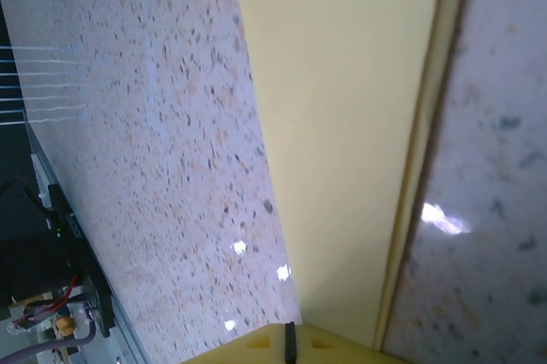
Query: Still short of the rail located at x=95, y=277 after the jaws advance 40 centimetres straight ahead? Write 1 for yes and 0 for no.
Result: 0
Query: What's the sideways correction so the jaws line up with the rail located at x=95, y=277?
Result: 17.5 centimetres left
